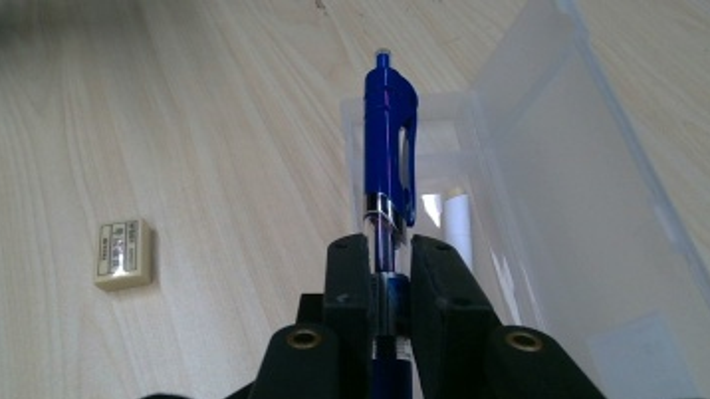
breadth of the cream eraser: 0.023 metres.
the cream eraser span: 0.033 metres.
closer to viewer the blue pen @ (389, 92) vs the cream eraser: The blue pen.
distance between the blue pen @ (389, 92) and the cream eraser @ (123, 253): 0.157 metres.
